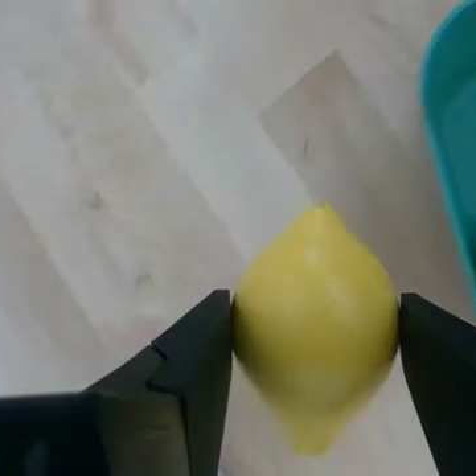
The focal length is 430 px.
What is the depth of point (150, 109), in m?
0.222
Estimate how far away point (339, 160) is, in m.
0.201
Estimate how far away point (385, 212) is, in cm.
19.7
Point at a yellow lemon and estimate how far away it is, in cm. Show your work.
Position in the image: (316, 296)
Opposite edges: (252, 260), (372, 394)
Size in pixels = √((372 - 252)² + (394 - 260)²) = 180 px
Physical size ≈ 4.1 cm
Distance from the camera = focal length · physical size / size in pixels = 430 · 4.1 / 180 = 9.8 cm
